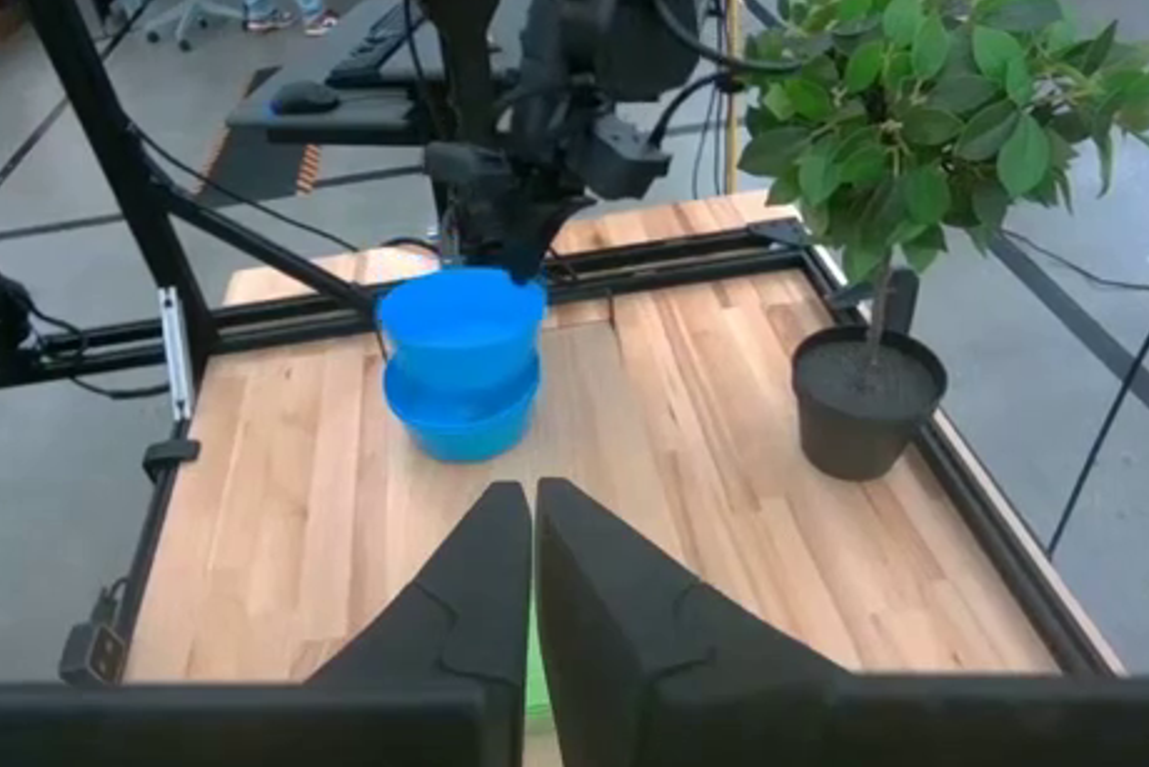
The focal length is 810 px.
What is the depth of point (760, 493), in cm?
72.6
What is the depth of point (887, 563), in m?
0.66
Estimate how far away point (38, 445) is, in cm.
218.4
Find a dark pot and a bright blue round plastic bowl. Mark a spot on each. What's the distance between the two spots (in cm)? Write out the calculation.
Dark pot: at (865, 418), depth ~ 65.1 cm
Bright blue round plastic bowl: at (458, 316), depth ~ 62.8 cm
Offset across the image ~ 33.8 cm
Depth offset = 65.1 - 62.8 = 2.3 cm
Distance = sqrt(offset across the image**2 + depth offset**2) = sqrt(33.8**2 + 2.3**2) = 33.9 cm
